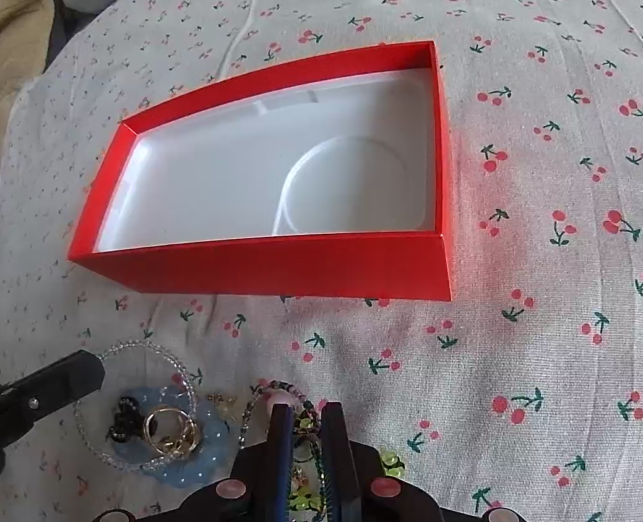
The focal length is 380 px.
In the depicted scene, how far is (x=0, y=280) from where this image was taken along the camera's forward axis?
0.329 metres

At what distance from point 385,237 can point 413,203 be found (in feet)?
0.106

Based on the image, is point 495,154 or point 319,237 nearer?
point 319,237

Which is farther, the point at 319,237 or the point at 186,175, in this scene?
the point at 186,175

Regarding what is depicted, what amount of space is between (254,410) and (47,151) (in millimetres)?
470

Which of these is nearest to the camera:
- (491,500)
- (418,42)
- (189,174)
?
(491,500)

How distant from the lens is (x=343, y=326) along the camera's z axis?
154 mm

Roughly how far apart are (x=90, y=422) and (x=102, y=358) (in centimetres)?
4.3

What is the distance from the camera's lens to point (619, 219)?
0.411ft

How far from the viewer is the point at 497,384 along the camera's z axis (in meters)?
0.121

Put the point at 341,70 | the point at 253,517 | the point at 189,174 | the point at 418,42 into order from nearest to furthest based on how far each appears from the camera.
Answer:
the point at 253,517 < the point at 418,42 < the point at 341,70 < the point at 189,174

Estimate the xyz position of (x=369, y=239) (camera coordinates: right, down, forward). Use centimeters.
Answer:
(1.3, -0.6, 10.6)

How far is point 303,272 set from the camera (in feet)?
0.458

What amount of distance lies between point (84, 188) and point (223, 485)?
30.8 cm

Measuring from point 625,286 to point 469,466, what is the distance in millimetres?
93

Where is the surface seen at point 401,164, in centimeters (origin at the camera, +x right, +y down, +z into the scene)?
(3.0, -3.6, 13.8)

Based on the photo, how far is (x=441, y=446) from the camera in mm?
123

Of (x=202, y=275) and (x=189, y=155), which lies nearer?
(x=202, y=275)

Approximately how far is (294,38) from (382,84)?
0.125 m

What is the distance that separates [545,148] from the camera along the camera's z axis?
0.495ft

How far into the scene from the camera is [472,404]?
12.3 centimetres

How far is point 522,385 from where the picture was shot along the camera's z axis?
0.117m

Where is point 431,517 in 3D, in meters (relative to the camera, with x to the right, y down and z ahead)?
(0.023, 0.051, 0.063)
